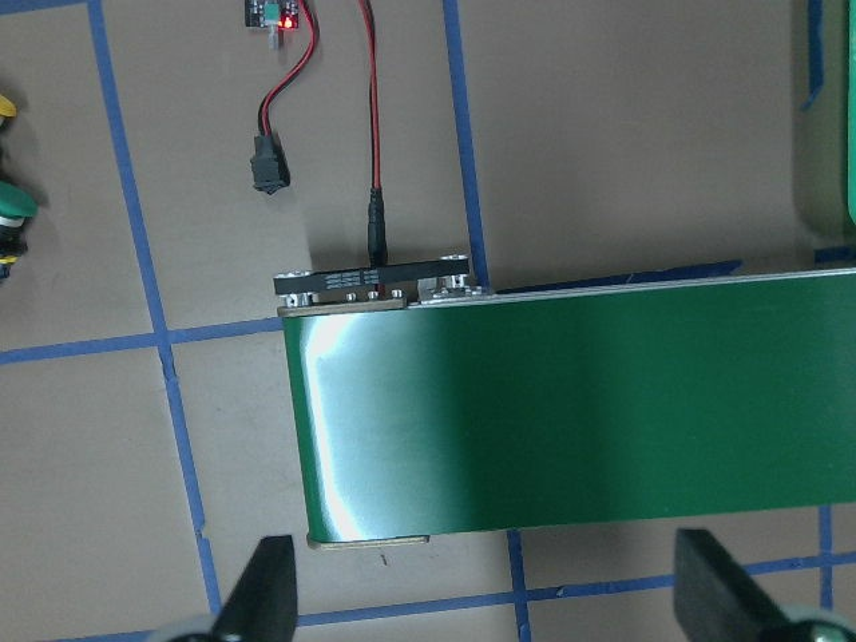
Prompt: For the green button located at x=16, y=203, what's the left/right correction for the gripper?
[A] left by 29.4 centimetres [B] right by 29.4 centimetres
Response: [A]

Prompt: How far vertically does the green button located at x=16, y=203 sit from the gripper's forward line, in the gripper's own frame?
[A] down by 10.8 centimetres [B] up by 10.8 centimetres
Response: [B]

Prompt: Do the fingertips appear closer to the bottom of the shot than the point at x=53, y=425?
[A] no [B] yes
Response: [B]

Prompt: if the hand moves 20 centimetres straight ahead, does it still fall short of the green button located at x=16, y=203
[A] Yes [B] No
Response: [A]

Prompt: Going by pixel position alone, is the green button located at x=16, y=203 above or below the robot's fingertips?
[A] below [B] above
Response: [B]

